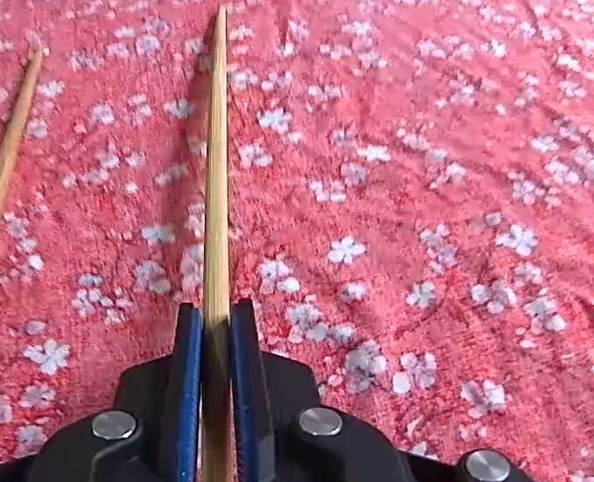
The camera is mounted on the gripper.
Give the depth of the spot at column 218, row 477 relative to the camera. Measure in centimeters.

It's 10.5 cm away.

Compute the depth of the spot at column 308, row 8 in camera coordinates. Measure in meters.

The depth is 0.247 m.

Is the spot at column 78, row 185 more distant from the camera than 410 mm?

No.

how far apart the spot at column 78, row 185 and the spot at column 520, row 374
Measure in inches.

~6.1 in

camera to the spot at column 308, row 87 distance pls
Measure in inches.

Roughly 8.2 in.

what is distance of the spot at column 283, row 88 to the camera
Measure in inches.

It's roughly 8.2 in from the lens.

